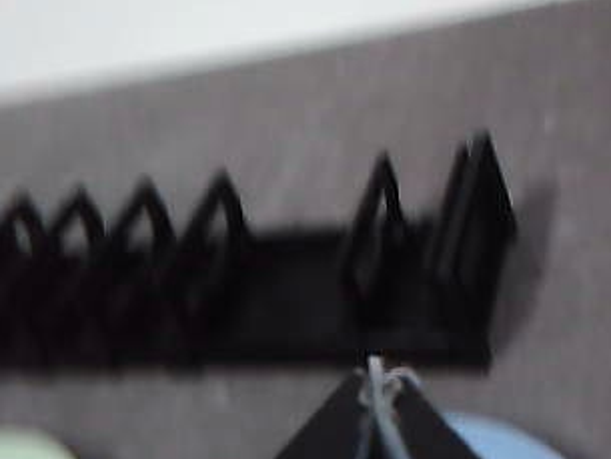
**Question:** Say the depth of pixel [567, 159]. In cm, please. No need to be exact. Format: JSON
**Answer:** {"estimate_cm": 59}

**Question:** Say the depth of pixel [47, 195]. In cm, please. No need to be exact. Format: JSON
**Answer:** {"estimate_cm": 82}

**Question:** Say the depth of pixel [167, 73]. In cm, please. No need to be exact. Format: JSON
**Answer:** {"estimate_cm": 93}

